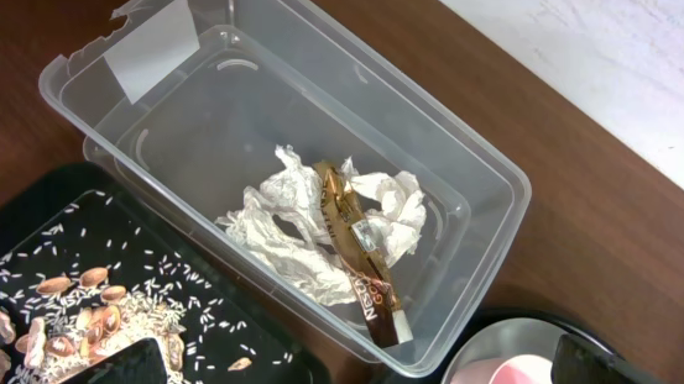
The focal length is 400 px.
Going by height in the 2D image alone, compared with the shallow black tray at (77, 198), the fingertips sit lower.
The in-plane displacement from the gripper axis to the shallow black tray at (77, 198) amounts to 234 mm to the left and 58 mm down.
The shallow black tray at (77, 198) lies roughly 333 mm from the fingertips.
